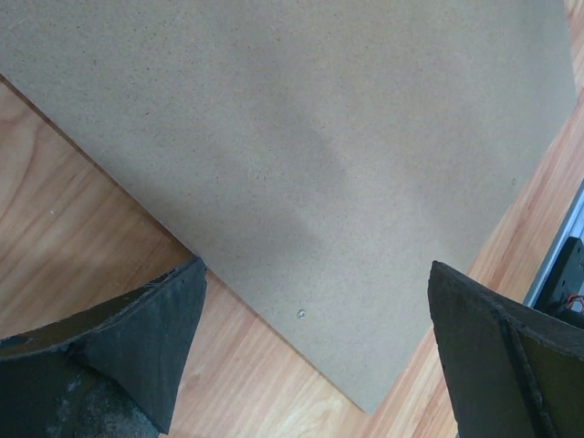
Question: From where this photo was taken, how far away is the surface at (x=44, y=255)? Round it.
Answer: 12 centimeters

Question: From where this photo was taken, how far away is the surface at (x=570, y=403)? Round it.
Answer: 6 centimeters

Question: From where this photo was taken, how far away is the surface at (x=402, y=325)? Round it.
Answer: 24 centimeters

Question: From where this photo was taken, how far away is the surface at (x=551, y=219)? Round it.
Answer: 34 centimeters

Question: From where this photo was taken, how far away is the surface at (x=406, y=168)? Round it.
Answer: 21 centimeters

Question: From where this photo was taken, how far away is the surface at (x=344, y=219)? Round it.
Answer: 19 centimeters

